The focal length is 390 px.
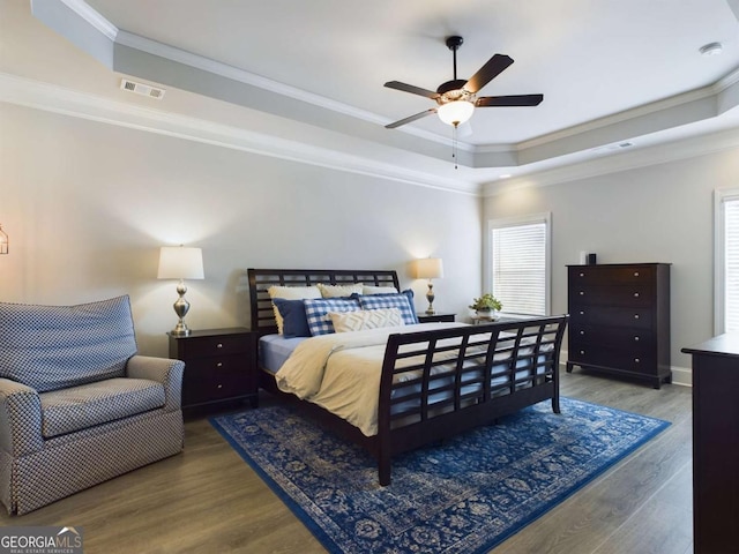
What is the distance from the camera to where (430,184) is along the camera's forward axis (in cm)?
606

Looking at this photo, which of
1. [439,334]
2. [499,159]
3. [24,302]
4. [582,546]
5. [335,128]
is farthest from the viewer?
[499,159]

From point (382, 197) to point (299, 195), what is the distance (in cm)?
130

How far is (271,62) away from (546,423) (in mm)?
3848

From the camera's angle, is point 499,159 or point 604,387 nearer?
point 604,387

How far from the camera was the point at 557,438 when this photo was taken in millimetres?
3084

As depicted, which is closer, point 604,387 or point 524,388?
point 524,388

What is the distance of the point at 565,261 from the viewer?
18.6ft

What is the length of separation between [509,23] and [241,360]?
353 cm

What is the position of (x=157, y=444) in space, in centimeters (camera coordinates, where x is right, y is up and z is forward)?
(-146, -116, 271)

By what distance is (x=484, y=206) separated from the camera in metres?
6.82

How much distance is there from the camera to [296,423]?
11.2 feet

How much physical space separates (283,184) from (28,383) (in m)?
2.99

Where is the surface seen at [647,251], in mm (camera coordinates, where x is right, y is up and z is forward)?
(3451, 323, 4887)

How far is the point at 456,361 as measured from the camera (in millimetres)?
2768

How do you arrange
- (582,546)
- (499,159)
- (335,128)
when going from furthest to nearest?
(499,159), (335,128), (582,546)

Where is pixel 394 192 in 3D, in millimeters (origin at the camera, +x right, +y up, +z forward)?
(356, 1216, 5637)

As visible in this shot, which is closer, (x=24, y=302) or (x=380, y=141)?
(x=24, y=302)

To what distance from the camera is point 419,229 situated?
593cm

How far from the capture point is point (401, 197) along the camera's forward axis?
5715 mm

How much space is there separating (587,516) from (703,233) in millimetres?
3941

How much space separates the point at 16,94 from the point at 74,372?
2280mm

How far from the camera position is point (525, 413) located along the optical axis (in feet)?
11.9
